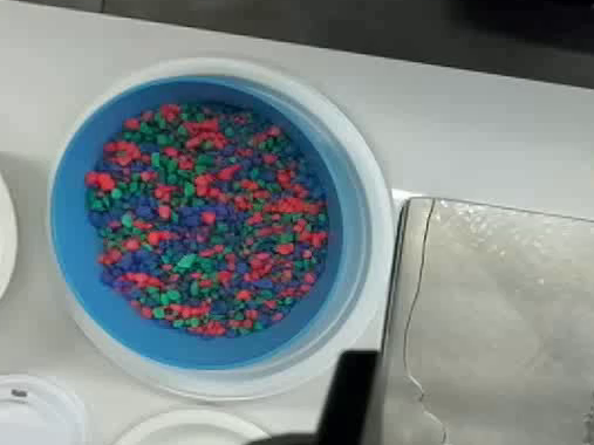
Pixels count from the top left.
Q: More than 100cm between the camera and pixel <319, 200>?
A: no
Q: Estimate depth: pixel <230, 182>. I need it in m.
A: Around 0.572m.
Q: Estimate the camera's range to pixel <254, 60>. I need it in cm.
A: Roughly 58.8cm from the viewpoint.
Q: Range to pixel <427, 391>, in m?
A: 0.766m from the camera.
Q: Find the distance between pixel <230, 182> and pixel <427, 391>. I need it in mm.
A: About 308mm, straight-line.
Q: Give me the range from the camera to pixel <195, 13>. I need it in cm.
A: The depth is 147.0cm.
